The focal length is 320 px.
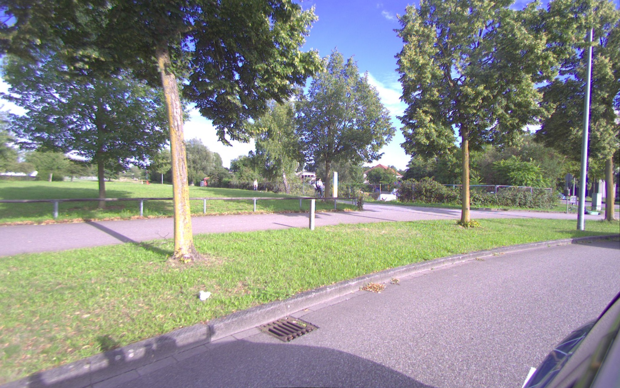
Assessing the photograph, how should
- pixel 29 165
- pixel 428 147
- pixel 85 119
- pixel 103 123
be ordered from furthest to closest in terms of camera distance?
1. pixel 29 165
2. pixel 103 123
3. pixel 85 119
4. pixel 428 147

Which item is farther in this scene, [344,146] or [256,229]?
[344,146]

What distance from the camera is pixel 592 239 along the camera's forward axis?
10.3 metres

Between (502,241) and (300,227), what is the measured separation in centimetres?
555

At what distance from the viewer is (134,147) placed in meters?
10.9

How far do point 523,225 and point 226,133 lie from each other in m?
12.4

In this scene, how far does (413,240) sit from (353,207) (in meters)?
8.33

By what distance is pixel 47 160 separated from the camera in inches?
2372

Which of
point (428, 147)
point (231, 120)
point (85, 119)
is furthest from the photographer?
point (85, 119)

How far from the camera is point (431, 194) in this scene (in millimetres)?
28903

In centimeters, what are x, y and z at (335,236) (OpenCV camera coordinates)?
(82, 122, 874)

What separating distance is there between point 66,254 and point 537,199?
33.5 meters

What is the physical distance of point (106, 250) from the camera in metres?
6.21

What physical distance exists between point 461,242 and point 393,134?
10.4 m

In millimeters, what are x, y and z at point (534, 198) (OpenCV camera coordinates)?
(19772, 699, 27663)

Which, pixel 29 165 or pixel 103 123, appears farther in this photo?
pixel 29 165

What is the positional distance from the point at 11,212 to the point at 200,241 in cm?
779

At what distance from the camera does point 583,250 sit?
26.9 feet

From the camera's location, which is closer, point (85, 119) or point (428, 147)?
point (428, 147)

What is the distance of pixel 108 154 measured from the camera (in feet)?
36.8

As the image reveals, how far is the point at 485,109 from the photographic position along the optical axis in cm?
1082

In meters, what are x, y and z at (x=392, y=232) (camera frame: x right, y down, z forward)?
(2.69, 1.27, 10.01)

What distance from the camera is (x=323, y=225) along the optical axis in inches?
421
